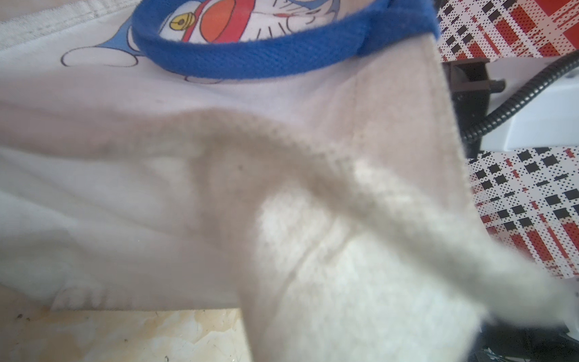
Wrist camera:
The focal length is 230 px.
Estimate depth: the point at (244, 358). about 219 millimeters
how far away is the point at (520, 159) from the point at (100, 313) about 816 millimeters
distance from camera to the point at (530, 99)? about 135 millimeters
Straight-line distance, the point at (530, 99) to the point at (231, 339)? about 291 millimeters
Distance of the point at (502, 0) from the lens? about 528 millimeters
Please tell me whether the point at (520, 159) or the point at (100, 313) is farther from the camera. the point at (520, 159)
